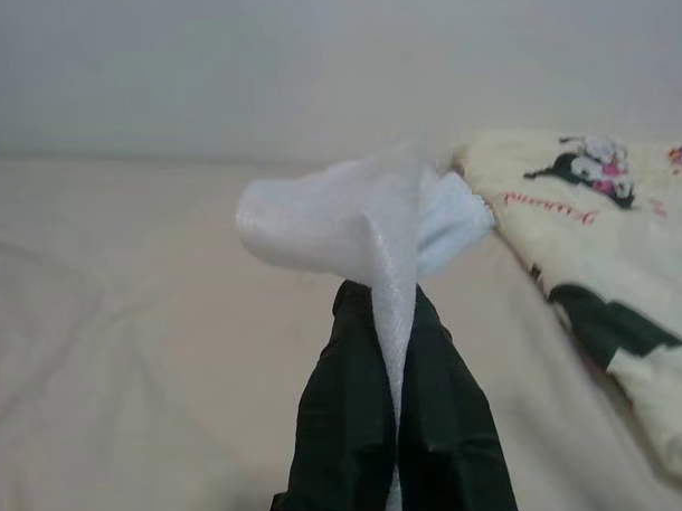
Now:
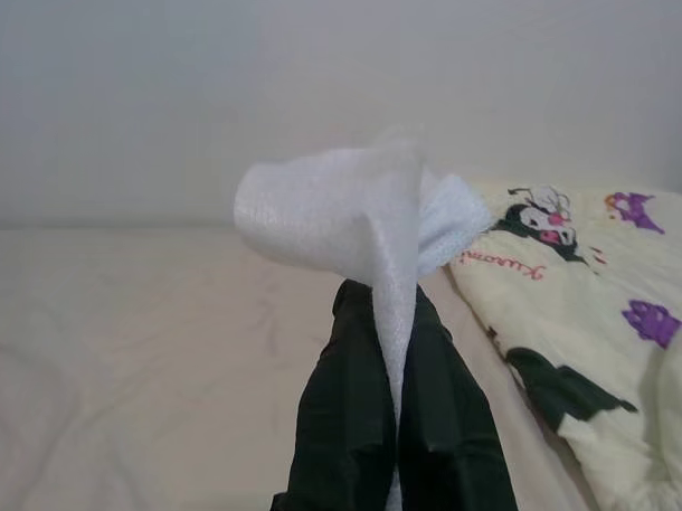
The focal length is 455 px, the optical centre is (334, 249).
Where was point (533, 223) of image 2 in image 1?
[585, 173]
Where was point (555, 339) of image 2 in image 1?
[606, 277]
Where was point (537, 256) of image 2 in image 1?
[588, 203]
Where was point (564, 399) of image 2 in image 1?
[614, 336]
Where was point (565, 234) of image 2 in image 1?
[620, 185]
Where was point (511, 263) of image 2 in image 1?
[559, 207]
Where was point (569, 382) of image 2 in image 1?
[621, 318]
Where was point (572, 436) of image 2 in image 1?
[624, 372]
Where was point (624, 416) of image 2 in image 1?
[681, 353]
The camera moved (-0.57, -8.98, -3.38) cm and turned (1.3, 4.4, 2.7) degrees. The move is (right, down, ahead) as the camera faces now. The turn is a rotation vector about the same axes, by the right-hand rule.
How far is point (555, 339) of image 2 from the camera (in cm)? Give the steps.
Same point in image 1: (606, 277)
Lens distortion: small
Without the rotation = (606, 277) rotated by (-1.3, -4.4, -2.7) degrees = (562, 274)
Shift in y = 274 - 339 = -65 px
Pixels from centre = 274 - 249 = 25 px
Depth = (focal length · move down - pixels from centre · move ahead) / shift = (455 · (-8.98) - 25 · (-3.38)) / (-65) = (-4085.9 - (-84.5)) / (-65) = -4001.4 / (-65) = 61.6 cm
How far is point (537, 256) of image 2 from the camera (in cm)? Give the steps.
Same point in image 1: (588, 203)
Lens distortion: small
Without the rotation = (588, 203) rotated by (-1.3, -4.4, -2.7) degrees = (541, 204)
Shift in y = 204 - 256 = -52 px
Pixels from centre = 204 - 249 = -45 px
Depth = (focal length · move down - pixels from centre · move ahead) / shift = (455 · (-8.98) - (-45) · (-3.38)) / (-52) = (-4085.9 - 152.1) / (-52) = -4238 / (-52) = 81.5 cm
